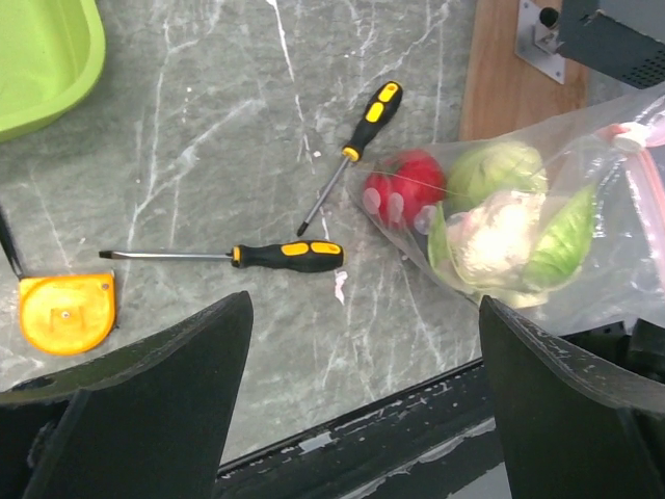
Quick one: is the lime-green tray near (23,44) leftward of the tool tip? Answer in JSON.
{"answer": true}
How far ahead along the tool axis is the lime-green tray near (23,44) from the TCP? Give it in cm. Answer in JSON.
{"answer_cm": 25}
